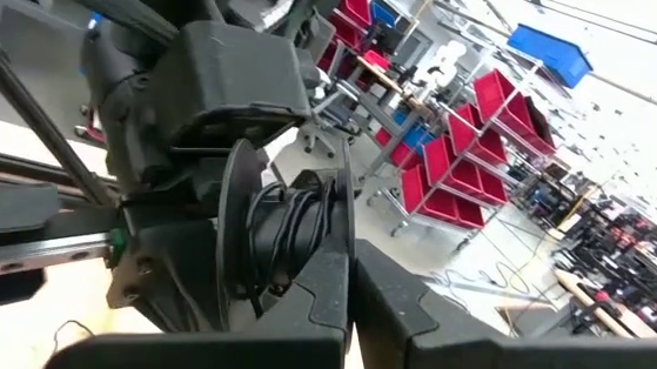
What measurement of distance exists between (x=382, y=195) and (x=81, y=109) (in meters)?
2.52

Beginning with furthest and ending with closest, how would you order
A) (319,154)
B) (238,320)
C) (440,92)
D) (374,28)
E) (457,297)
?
(374,28) > (319,154) > (440,92) > (457,297) > (238,320)

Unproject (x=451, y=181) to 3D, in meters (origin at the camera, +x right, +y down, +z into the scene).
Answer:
(1.030, -0.024, 3.232)

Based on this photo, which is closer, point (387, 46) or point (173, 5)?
point (173, 5)

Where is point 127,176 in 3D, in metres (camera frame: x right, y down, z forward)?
(-0.085, -0.003, 0.156)

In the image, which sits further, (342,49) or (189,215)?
(342,49)

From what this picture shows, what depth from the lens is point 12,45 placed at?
2.12 meters

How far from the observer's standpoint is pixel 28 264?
0.406ft

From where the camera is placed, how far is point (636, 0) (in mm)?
3441

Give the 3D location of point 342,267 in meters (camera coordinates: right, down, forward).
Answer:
(0.003, 0.018, 0.083)

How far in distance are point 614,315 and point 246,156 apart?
2.57 m

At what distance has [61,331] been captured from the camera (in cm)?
40.7

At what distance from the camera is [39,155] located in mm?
581

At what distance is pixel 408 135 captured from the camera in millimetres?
3626

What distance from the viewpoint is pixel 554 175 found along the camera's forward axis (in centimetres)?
502.8

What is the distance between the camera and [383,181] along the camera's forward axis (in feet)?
12.50

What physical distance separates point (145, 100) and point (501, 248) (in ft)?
16.79

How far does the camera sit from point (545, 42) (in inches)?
113.12

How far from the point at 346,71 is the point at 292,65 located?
413.8 centimetres

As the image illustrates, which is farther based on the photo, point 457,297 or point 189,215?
point 457,297

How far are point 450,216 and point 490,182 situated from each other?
533 millimetres

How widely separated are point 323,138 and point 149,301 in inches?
154.15

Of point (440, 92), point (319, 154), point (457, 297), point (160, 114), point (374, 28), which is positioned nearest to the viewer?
point (160, 114)
